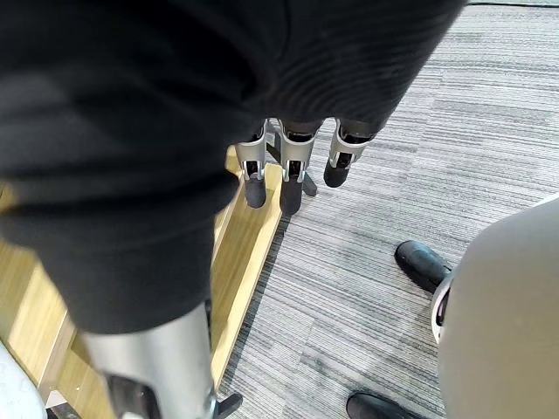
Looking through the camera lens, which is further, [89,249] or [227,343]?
[227,343]

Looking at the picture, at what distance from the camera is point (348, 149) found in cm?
13.4

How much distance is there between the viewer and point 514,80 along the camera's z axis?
52.0 cm

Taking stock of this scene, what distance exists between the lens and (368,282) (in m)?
0.556

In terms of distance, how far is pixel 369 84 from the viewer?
0.210ft

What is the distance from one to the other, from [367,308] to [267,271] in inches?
9.54

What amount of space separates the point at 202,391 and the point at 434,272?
1.748 ft

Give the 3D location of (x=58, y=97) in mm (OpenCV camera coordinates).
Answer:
(-30, -17, 37)

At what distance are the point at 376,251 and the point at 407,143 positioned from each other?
0.814ft

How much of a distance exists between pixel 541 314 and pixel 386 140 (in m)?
0.538

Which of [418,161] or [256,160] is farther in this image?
[418,161]

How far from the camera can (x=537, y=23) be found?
519 millimetres

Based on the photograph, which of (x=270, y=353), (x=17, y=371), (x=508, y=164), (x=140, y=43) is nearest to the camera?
(x=140, y=43)

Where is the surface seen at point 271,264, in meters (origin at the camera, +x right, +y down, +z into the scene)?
(0.000, 0.115, 0.656)

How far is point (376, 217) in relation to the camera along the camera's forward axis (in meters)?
0.574

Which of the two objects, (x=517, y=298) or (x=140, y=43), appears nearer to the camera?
(x=140, y=43)

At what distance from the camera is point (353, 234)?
0.589 meters

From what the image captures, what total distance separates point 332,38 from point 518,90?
0.704 meters

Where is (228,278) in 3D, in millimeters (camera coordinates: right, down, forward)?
(-93, 130, 571)

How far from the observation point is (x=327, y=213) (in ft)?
2.045

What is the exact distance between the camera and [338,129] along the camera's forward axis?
0.122 meters

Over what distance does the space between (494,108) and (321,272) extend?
0.487 metres

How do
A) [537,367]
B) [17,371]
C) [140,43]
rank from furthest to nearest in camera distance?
[17,371], [537,367], [140,43]
